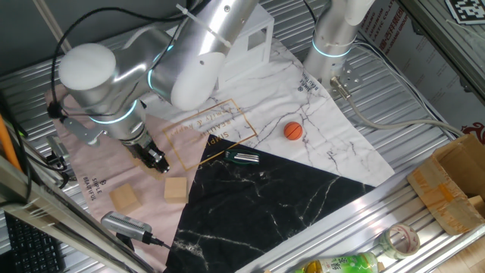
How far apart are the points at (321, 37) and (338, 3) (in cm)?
13.8
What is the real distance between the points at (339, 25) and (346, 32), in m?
0.038
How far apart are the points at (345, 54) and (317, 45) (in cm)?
9.0
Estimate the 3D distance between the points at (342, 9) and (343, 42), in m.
0.124
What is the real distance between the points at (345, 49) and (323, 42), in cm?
7.3
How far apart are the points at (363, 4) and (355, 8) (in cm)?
2.4
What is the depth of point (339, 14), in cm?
94.5
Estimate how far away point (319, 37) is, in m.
1.052
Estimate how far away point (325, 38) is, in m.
1.032
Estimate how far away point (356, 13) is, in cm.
92.1
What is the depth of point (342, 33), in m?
0.995
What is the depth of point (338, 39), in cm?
101.4
